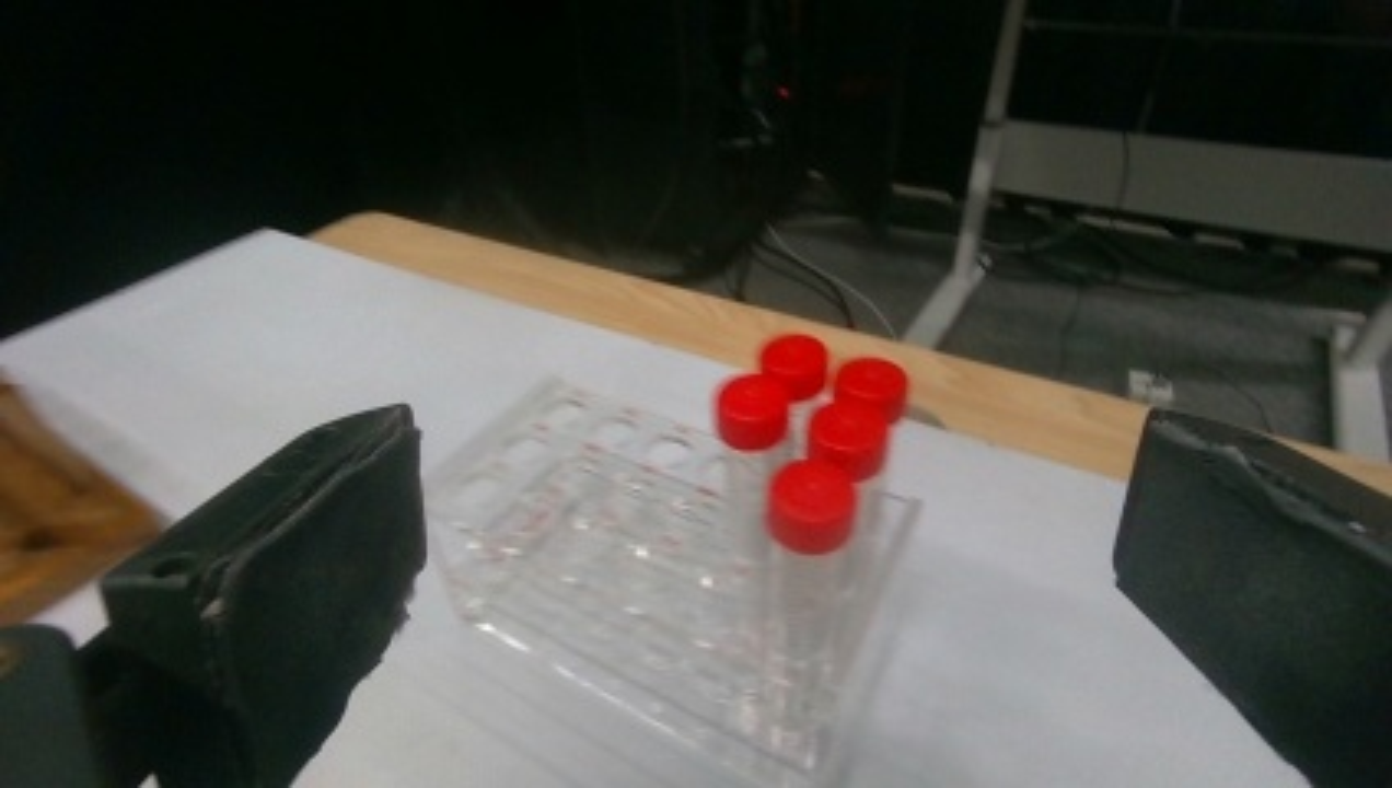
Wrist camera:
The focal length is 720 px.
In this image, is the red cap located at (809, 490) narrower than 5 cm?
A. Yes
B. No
A
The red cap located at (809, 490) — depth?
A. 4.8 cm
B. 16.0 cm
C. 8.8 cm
B
